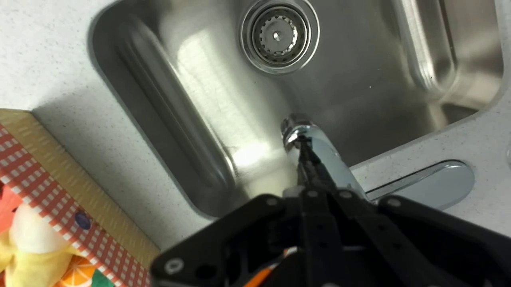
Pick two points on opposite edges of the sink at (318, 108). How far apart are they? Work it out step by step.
Physical span ≈ 40.2 cm
Edge pixels: (123, 108), (486, 108)
Span in pixels = 486 − 123 = 363 px
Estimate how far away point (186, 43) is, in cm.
42.4
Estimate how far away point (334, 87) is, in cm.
46.2
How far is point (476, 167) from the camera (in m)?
0.346
